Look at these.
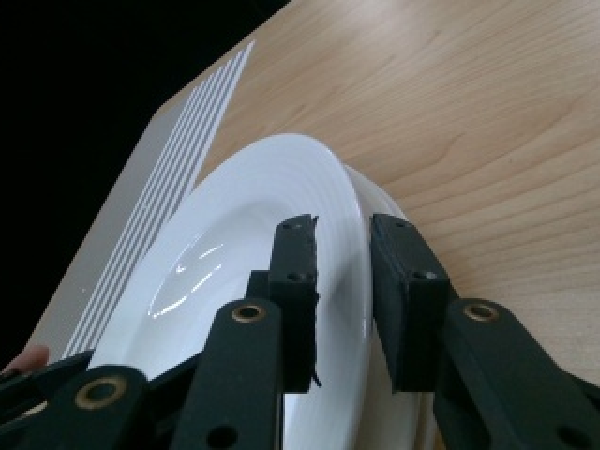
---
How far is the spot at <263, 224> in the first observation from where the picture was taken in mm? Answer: 199
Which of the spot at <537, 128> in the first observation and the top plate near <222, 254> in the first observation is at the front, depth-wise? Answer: spot at <537, 128> in the first observation
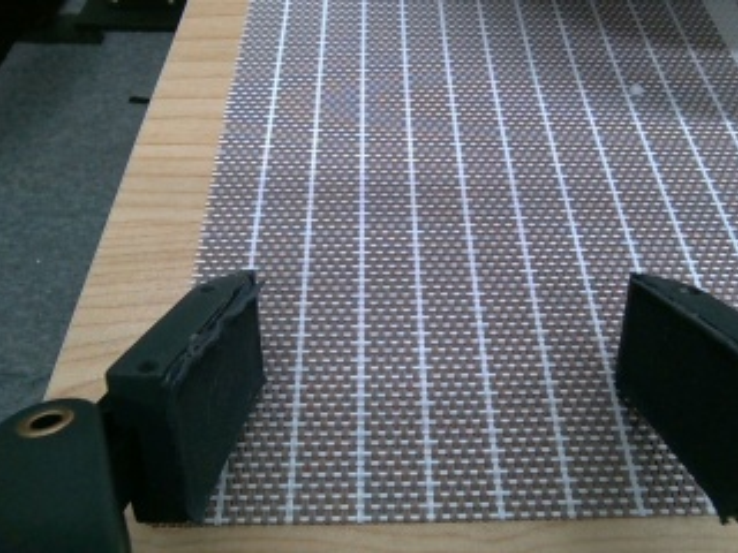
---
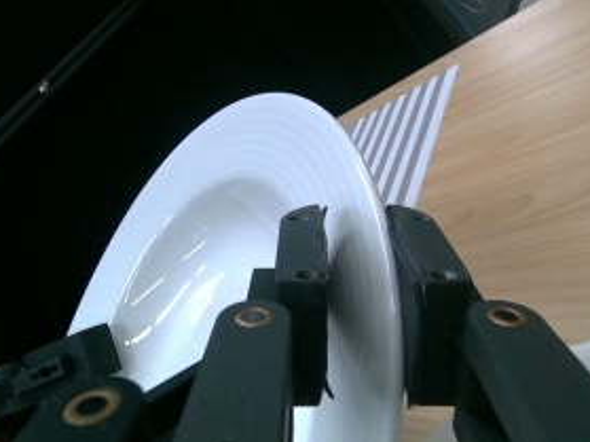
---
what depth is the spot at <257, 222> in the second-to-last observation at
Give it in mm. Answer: 124
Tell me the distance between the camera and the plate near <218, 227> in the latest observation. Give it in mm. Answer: 200
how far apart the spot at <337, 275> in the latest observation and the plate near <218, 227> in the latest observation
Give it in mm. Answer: 113
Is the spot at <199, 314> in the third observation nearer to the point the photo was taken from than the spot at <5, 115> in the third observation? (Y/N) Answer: Y.
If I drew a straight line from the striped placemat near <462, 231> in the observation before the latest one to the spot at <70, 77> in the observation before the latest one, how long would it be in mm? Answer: 1295
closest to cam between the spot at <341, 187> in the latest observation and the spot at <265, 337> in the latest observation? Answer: spot at <265, 337> in the latest observation
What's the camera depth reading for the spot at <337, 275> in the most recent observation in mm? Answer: 95
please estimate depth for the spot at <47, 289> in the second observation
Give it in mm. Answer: 864
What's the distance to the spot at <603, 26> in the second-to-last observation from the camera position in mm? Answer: 156
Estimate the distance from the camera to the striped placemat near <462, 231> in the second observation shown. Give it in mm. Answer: 119
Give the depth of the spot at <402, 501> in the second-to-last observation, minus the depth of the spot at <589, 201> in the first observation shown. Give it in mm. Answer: -47
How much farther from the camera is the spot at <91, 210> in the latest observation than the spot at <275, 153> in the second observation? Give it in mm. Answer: 1043
